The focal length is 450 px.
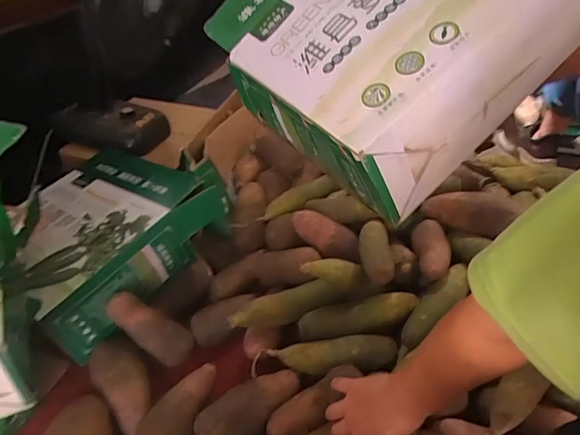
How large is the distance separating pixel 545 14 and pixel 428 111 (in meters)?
0.152

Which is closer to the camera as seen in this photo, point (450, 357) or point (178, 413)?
point (450, 357)

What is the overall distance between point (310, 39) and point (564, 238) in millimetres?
342

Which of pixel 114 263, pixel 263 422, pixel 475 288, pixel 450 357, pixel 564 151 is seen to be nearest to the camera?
pixel 475 288

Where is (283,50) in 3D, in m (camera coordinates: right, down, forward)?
(-0.008, -0.193, 0.519)

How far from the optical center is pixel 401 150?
428mm

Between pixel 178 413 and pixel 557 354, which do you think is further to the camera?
pixel 178 413

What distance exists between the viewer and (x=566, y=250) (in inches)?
10.65

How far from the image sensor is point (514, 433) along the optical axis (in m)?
0.611

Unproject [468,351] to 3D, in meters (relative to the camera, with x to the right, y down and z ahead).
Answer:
(0.156, 0.117, 0.396)

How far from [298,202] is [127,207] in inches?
13.35

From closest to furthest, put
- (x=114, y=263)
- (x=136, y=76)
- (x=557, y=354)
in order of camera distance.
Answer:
(x=557, y=354), (x=114, y=263), (x=136, y=76)

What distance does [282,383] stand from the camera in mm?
723

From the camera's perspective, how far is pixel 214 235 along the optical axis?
0.893 m

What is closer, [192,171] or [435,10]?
[435,10]

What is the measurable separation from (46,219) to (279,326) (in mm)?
504

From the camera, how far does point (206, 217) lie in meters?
0.920

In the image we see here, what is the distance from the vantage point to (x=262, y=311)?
2.460 feet

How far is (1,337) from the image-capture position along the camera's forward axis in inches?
20.16

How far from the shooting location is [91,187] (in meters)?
0.937

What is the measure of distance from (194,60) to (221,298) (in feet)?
2.062

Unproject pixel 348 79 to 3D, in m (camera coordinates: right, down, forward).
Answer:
(0.058, -0.137, 0.448)

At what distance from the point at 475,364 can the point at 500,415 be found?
284mm
